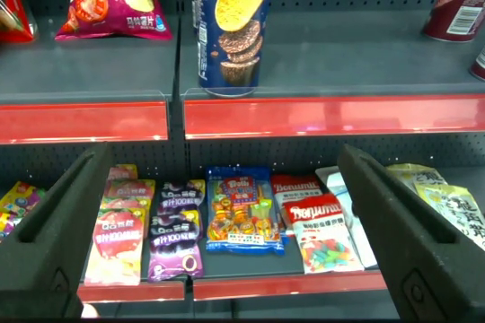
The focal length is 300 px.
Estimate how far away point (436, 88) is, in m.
0.31
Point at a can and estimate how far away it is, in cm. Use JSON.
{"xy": [232, 23], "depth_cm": 25.4}
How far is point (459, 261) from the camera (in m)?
0.07
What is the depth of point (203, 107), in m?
0.30
